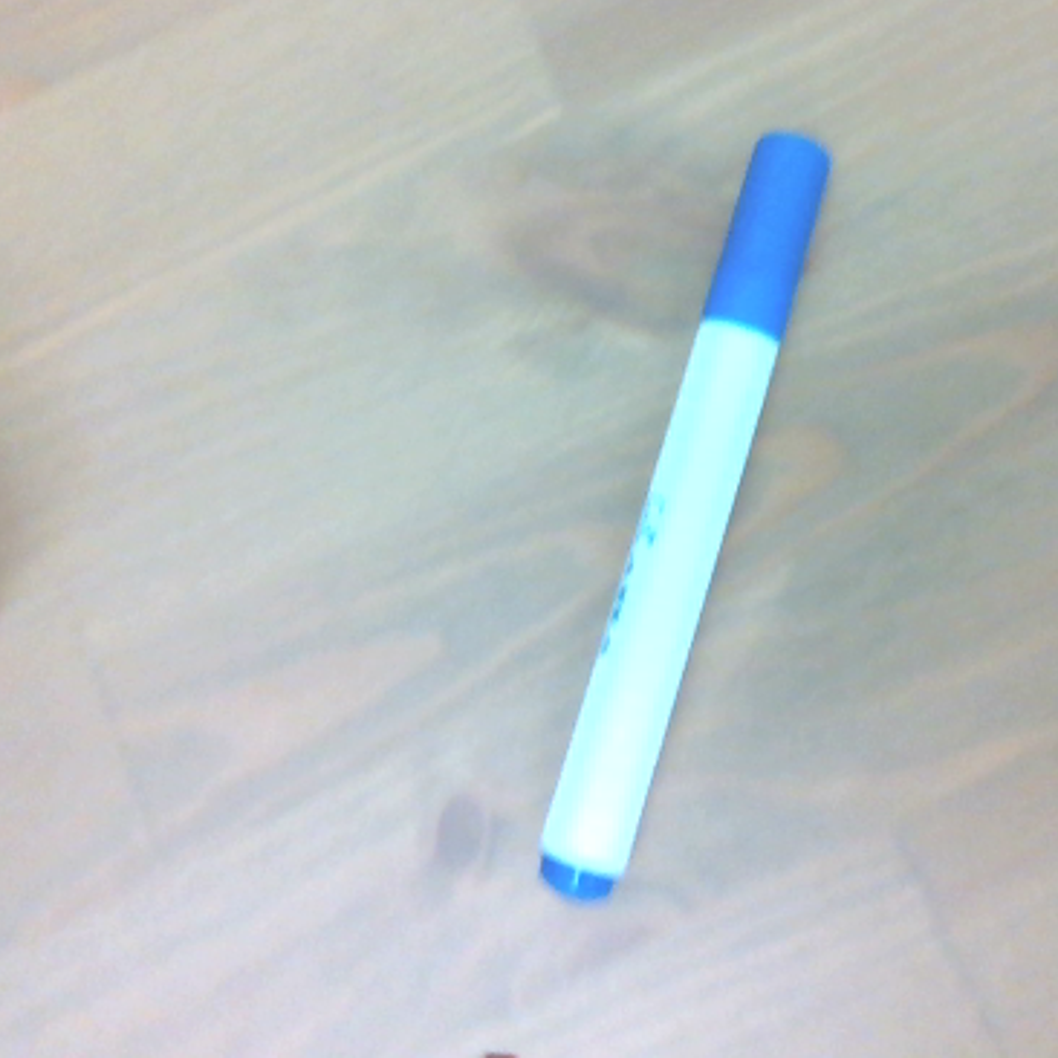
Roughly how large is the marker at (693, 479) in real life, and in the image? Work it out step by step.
Actual span ~ 14.0 cm
Edge pixels: (570, 897), (796, 135)
Span in pixels = sqrt((796 - 570)**2 + (897 - 135)**2) = 795 px
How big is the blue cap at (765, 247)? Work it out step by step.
Actual span ~ 3.6 cm
Edge pixels: (744, 321), (797, 138)
Span in pixels = sqrt((797 - 744)**2 + (321 - 138)**2) = 191 px
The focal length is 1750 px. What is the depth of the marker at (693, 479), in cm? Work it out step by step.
Distance = focal length * actual span / span in pixels = 1750 * 14.0 / 795 = 30.8 cm
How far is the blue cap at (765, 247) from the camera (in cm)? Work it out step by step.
Distance = focal length * actual span / span in pixels = 1750 * 3.6 / 191 = 33.0 cm
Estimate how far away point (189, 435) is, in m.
0.33
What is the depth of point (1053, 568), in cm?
31.6
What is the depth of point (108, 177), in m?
0.34
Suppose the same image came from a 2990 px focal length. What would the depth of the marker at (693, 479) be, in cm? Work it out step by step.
Distance = focal length * actual span / span in pixels = 2990 * 14.0 / 795 = 52.7 cm
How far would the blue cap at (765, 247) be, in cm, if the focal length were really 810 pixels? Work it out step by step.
Distance = focal length * actual span / span in pixels = 810 * 3.6 / 191 = 15.3 cm
